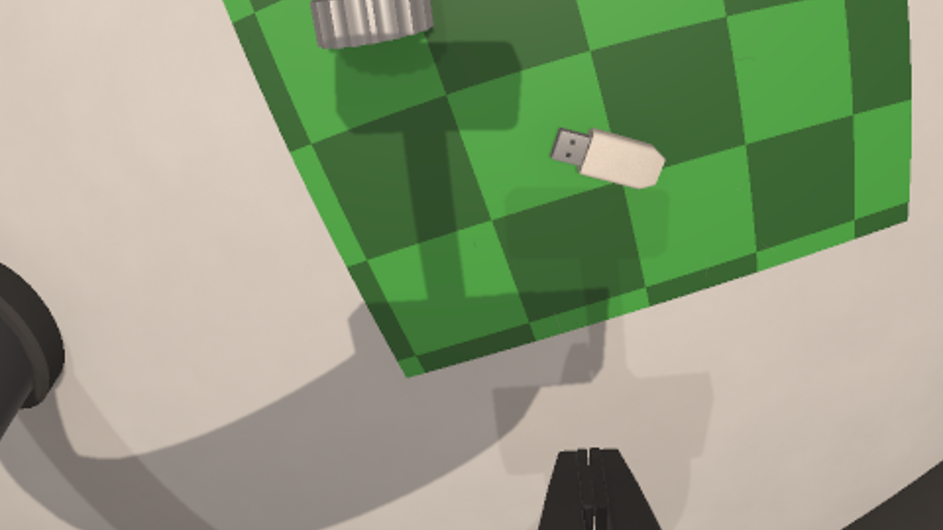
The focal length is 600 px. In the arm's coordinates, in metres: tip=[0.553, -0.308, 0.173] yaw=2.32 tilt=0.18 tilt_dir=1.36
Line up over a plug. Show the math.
Plug: at (610, 158)
Going straight down, the gripper lands at: (528, 214)
Error right in the image ≈ 0.032 m
Error up in the image ≈ 0.026 m
Image right, in the arm's axes = (cos(yaw), sin(yaw)) = (cos(2.32), sin(2.32)) = (-0.681, 0.732)
Image up, in the arm's axes = (-sin(yaw), cos(yaw)) = (-0.732, -0.681)
Move = error right * image right + error up * image up = 0.032 * (-0.681, 0.732) + 0.026 * (-0.732, -0.681) = (-0.041, 0.006) m
Goal = tip + move = (0.553, -0.308) + (-0.041, 0.006) = (0.512, -0.302) m
Distance to move = sqrt((-0.041)^2 + 0.006^2) = 0.041 m
Already lined up (within 0.02 m)? 0.041 >= 0.02, so no
